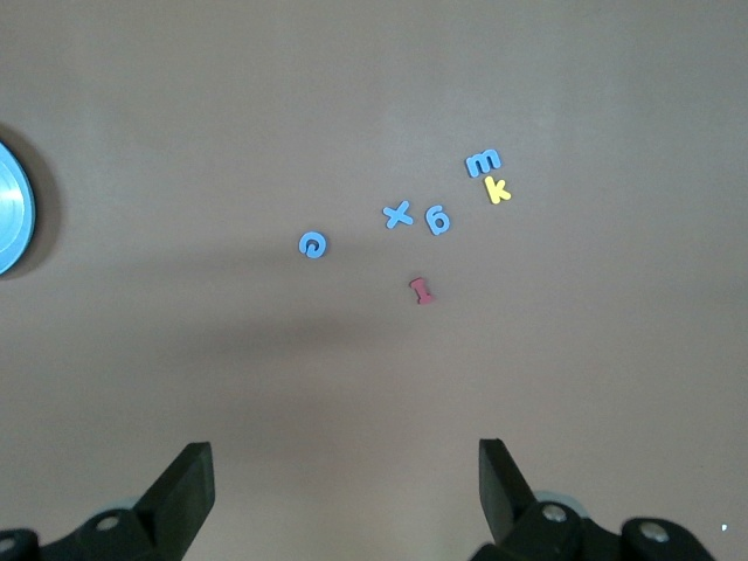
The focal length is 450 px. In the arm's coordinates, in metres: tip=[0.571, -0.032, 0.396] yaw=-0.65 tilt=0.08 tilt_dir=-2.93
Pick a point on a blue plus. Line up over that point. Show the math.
Blue plus: at (395, 215)
Spot straight below the gripper: (381, 273)
Gap right in the picture ≈ 0.018 m
Gap up in the picture ≈ 0.070 m
Picture right, in the arm's axes = (cos(yaw), sin(yaw)) = (cos(-0.65), sin(-0.65)) = (0.796, -0.605)
Picture up, in the arm's axes = (-sin(yaw), cos(yaw)) = (0.605, 0.796)
Move = gap right × picture right + gap up × picture up = 0.018 × (0.796, -0.605) + 0.070 × (0.605, 0.796) = (0.057, 0.045) m
Goal = tip + move = (0.571, -0.032) + (0.057, 0.045) = (0.628, 0.013) m
Length of the move = √(0.057² + 0.045²) = 0.073 m
Lined up to begin with (within 0.02 m)? 0.073 ≥ 0.02, so no
